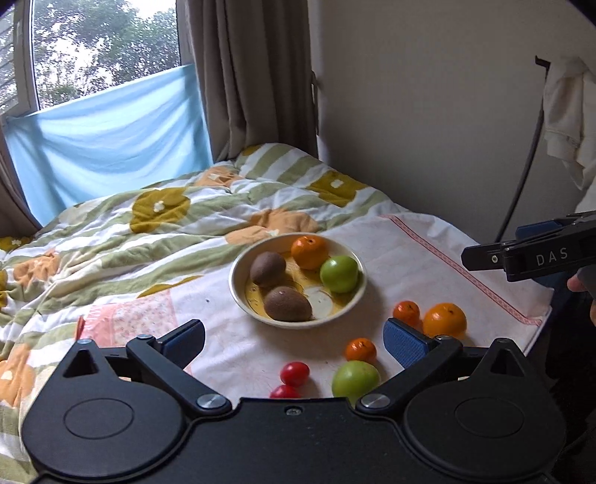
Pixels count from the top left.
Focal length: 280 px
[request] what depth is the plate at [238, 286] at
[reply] Maybe 39 centimetres.
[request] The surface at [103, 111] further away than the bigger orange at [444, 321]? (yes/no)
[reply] yes
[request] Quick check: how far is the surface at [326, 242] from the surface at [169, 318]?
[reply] Somewhere around 28 centimetres.
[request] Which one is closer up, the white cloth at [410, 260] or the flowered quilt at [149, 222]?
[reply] The white cloth, I think.
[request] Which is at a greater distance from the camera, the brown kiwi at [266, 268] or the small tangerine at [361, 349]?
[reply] That's the brown kiwi.
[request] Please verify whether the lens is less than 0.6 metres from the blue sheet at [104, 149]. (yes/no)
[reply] no
